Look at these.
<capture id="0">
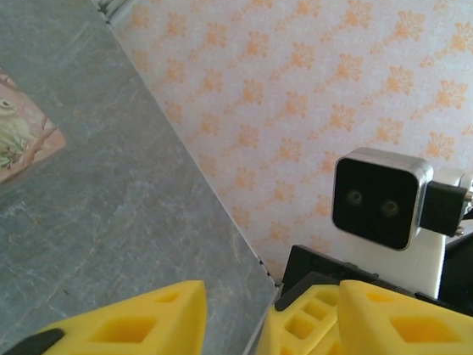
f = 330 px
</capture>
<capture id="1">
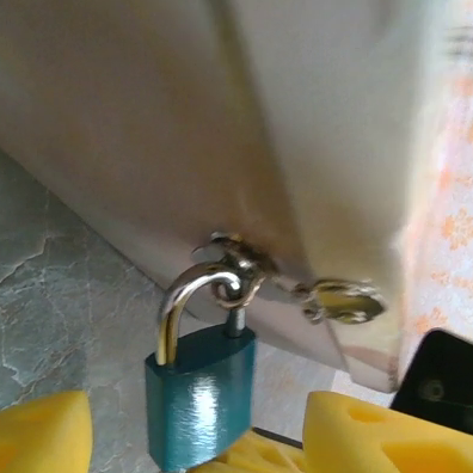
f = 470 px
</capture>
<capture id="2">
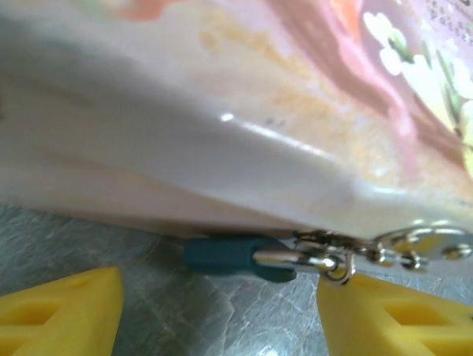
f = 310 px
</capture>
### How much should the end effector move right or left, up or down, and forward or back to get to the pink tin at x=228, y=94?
0.001 metres to the right, 0.065 metres up and 0.038 metres back from the fingertips.

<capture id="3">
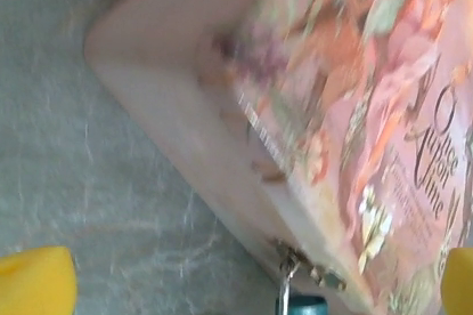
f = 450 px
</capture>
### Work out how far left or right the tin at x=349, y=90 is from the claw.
My estimate is 0.033 metres to the right.

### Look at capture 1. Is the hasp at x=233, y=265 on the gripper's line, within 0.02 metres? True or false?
false

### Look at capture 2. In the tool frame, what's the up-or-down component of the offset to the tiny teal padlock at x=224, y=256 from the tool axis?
I'd say 0.016 metres up.

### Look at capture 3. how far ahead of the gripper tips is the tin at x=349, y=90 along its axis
Around 0.082 metres forward.

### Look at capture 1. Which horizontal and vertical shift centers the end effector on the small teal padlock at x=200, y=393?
The move is 0.001 metres to the right and 0.004 metres up.

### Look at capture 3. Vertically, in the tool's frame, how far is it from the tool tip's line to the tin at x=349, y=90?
Approximately 0.004 metres up.

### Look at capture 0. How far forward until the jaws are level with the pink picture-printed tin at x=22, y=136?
About 0.212 metres along the axis.

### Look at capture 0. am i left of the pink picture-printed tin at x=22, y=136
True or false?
false

